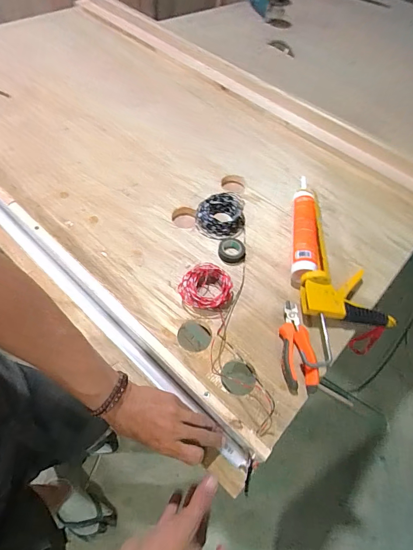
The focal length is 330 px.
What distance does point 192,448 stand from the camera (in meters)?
0.416

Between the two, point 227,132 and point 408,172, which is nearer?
point 408,172

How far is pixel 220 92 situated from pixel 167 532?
3.583ft

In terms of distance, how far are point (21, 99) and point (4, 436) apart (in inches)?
38.64

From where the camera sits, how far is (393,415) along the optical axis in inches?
55.31

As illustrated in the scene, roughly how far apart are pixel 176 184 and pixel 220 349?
42.1cm

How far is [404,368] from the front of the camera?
4.754 ft

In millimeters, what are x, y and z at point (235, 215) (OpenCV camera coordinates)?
(61, -126, 705)

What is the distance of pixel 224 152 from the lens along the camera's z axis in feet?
2.893

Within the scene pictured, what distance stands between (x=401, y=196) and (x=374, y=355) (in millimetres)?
883

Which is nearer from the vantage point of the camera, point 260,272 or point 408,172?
point 260,272

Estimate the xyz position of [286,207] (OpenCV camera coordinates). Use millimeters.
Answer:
(182, -155, 761)

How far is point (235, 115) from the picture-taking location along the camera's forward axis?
99.8 cm

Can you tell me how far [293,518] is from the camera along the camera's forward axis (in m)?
1.159

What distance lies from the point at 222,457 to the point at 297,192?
1.782ft

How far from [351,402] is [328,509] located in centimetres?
42.7

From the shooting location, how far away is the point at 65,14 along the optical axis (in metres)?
1.417

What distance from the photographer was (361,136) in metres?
0.879

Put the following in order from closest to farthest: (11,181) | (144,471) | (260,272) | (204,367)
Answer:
(204,367)
(260,272)
(11,181)
(144,471)

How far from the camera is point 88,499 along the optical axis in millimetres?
1145

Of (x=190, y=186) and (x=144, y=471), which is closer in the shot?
(x=190, y=186)

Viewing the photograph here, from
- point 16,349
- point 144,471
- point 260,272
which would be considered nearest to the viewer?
point 16,349

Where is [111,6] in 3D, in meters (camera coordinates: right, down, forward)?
(-0.380, -1.077, 1.337)
